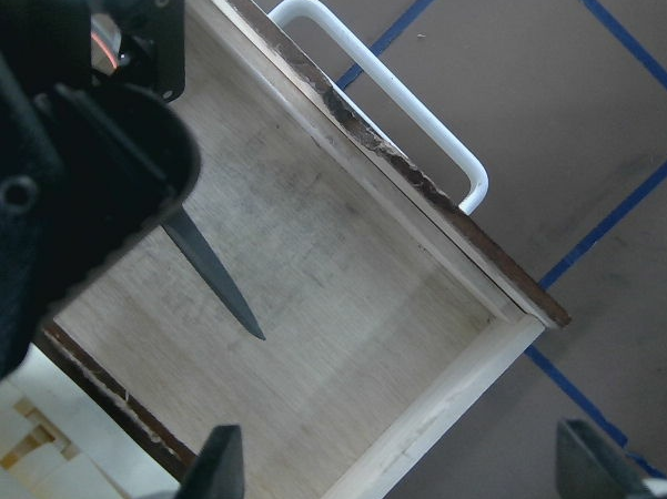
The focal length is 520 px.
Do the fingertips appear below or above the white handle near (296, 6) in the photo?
Below.
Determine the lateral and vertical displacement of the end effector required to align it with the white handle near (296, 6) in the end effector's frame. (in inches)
Left: 1.9 inches / up: 7.1 inches.
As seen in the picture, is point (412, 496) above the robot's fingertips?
No.
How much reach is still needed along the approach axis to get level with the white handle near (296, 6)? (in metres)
0.155 metres.
